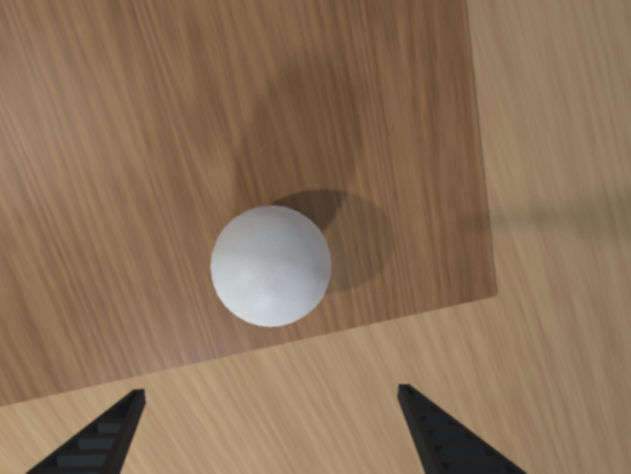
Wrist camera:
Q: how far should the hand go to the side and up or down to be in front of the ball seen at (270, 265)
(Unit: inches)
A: Left: 0.0 inches and up: 0.2 inches.
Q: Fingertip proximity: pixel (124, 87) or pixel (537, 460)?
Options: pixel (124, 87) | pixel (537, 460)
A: pixel (124, 87)
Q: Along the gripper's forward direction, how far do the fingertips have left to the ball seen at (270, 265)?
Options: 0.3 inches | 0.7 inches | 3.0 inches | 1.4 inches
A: 3.0 inches
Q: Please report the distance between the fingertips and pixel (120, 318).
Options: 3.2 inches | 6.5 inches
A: 6.5 inches
